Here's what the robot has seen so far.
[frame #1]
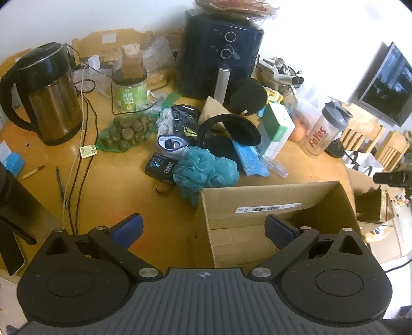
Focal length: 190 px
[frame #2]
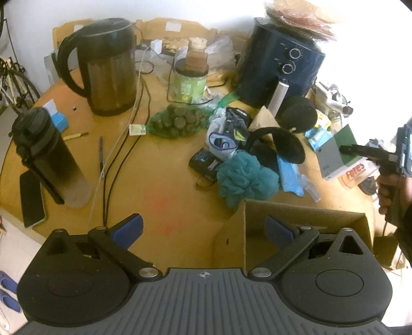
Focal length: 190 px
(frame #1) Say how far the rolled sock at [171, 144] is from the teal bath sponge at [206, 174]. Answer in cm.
12.4
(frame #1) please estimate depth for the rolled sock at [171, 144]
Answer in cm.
40.5
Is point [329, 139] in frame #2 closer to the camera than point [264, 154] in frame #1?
yes
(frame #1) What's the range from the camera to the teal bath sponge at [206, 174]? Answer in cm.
32.7
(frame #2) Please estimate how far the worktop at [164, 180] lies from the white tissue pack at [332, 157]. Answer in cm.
39.8
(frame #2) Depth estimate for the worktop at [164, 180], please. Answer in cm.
41.2
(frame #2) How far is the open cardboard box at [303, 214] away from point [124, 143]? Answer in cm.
41.6
